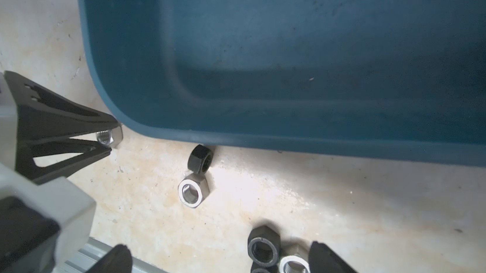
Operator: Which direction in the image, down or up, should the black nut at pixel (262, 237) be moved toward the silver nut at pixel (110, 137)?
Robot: up
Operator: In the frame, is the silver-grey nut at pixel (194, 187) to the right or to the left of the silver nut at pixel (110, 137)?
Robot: right
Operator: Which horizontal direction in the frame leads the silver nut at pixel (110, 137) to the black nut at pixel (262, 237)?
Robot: right
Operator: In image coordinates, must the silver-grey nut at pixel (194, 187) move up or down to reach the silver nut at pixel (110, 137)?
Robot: up
